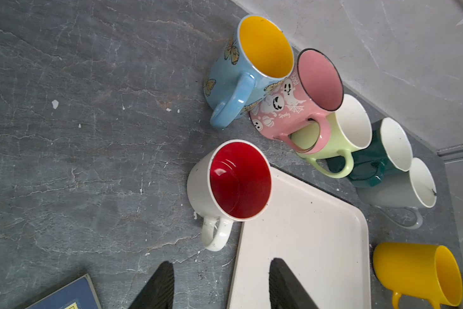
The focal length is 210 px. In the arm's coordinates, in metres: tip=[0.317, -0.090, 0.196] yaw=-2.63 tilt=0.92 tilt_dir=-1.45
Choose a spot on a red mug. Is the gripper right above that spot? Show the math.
Red mug: pixel (234, 183)
Going straight down, the gripper lands at: (153, 253)
Offset right in the picture ≈ 0.101 m
Offset up in the picture ≈ 0.083 m
Picture right, in the arm's axes = (cos(yaw), sin(yaw)) = (cos(-2.63), sin(-2.63)) = (-0.872, -0.490)
Picture up, in the arm's axes = (-sin(yaw), cos(yaw)) = (0.490, -0.872)
Move = offset right × picture right + offset up × picture up = 0.101 × (-0.872, -0.490) + 0.083 × (0.490, -0.872) = (-0.047, -0.122) m
Goal = tip + move = (0.317, -0.090) + (-0.047, -0.122) = (0.270, -0.212) m
Length of the move = √((-0.047)² + (-0.122)²) = 0.131 m
Lined up (within 0.02 m)? 0.131 ≥ 0.02, so no
